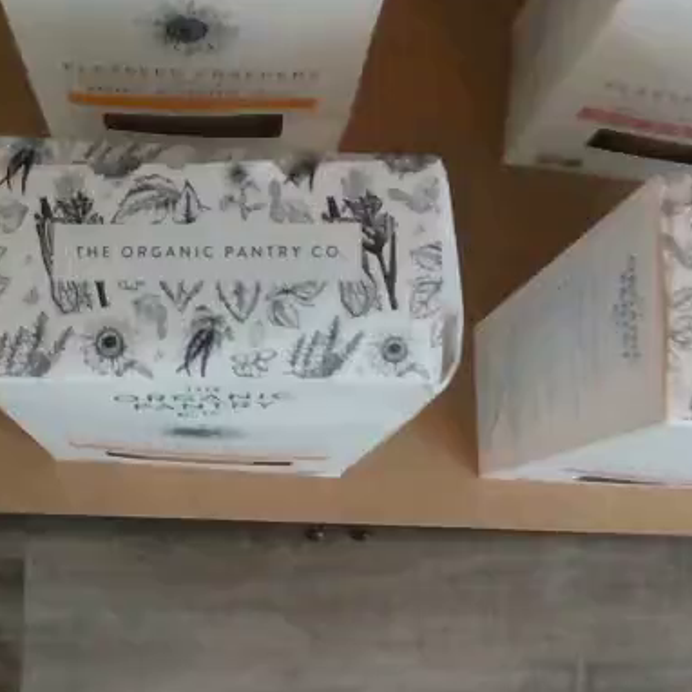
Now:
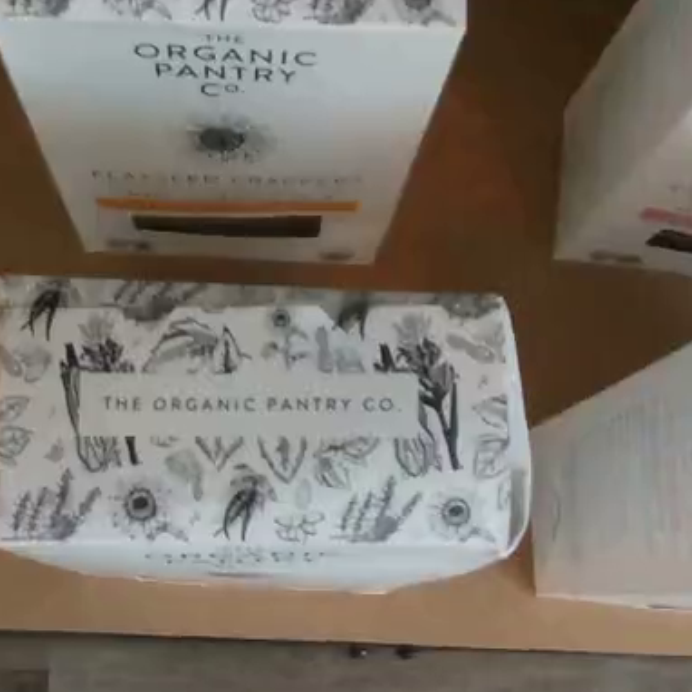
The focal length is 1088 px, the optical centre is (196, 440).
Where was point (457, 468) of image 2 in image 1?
[395, 308]
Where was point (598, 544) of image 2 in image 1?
[533, 415]
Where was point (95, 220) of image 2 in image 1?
[67, 118]
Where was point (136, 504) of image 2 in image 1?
[106, 343]
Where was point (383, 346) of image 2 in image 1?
[330, 199]
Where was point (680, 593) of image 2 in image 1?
[600, 440]
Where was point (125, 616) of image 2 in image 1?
[97, 499]
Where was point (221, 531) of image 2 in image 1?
[183, 368]
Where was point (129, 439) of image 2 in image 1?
[99, 283]
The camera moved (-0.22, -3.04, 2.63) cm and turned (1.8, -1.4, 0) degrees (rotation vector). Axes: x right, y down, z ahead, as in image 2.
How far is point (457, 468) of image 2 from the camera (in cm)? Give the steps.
In image 1: (395, 308)
Lens distortion: small
Without the rotation = (395, 308) rotated by (-1.8, 1.4, 0) degrees = (422, 342)
Parallax in y = 342 − 468 = -126 px
Pixels from centre = 342 − 440 = -98 px
Depth = (focal length × move down − pixels from centre × move ahead) / parallax = (1088 × (-3.04) − (-98) × 2.63) / (-126) = (-3307.52 − (-257.74)) / (-126) = -3049.78 / (-126) = 24.2 cm
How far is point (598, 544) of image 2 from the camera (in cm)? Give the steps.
In image 1: (533, 415)
Lens distortion: small
Without the rotation = (533, 415) rotated by (-1.8, 1.4, 0) degrees = (562, 449)
Parallax in y = 449 − 544 = -95 px
Pixels from centre = 449 − 440 = 9 px
Depth = (focal length × move down − pixels from centre × move ahead) / parallax = (1088 × (-3.04) − 9 × 2.63) / (-95) = (-3307.52 − 23.67) / (-95) = -3331.19 / (-95) = 35.1 cm
